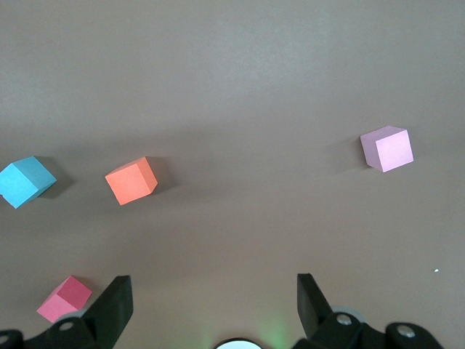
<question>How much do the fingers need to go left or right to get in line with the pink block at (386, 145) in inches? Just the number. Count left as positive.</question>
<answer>-11</answer>
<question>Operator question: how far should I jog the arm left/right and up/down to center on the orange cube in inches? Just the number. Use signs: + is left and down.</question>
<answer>+6, +0</answer>
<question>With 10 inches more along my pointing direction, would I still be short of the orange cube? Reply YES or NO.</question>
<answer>YES</answer>
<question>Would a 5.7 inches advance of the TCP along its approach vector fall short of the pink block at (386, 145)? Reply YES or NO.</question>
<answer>YES</answer>
